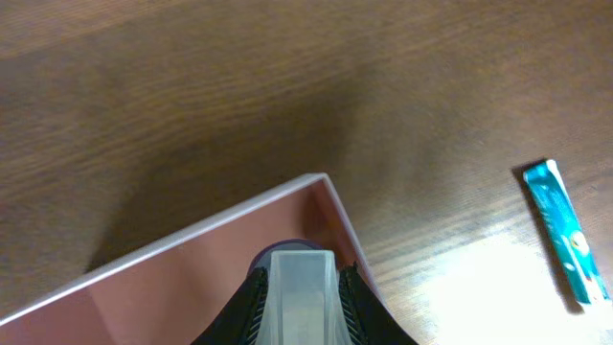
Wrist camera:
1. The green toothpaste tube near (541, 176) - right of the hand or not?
yes
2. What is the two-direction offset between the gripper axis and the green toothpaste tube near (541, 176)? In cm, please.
right by 20.5 centimeters, down by 4.9 centimeters
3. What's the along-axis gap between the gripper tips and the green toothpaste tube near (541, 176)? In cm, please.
about 17.0 centimeters
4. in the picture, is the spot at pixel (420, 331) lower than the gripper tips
yes
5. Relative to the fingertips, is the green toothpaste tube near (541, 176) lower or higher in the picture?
higher
